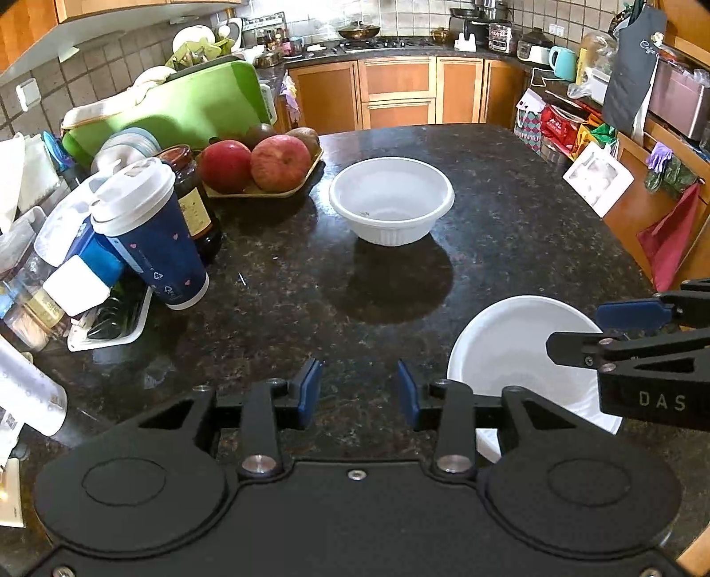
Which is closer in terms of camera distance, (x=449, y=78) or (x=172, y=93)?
(x=172, y=93)

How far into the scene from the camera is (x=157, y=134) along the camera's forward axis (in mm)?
478

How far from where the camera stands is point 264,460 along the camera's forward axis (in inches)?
2.38

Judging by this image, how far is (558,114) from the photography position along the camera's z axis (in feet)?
5.142

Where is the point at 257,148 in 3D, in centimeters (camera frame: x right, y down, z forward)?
(-12.9, -18.2, 38.5)

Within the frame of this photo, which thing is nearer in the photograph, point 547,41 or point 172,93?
point 172,93

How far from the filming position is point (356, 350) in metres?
0.278

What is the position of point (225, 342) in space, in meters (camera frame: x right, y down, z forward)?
(-0.124, 0.050, 0.291)

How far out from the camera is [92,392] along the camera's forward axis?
0.255 metres

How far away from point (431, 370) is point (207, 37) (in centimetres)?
187.1

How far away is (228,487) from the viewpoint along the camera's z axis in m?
0.051

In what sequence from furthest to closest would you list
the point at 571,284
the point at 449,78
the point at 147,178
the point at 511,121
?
the point at 511,121, the point at 449,78, the point at 571,284, the point at 147,178

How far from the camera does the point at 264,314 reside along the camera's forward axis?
1.016 feet

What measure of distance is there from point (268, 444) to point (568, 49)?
2591mm

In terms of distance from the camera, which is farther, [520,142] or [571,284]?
[520,142]

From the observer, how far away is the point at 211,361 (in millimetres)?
278

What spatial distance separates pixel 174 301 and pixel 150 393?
0.100 meters

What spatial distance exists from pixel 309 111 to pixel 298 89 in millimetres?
210

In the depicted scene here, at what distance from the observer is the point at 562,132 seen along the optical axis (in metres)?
1.592

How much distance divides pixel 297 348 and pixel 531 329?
0.641 ft

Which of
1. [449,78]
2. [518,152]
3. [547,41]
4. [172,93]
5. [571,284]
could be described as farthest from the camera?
[449,78]

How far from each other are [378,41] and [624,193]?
2137 mm

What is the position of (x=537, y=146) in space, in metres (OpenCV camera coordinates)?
(1.281, -1.019, 1.956)
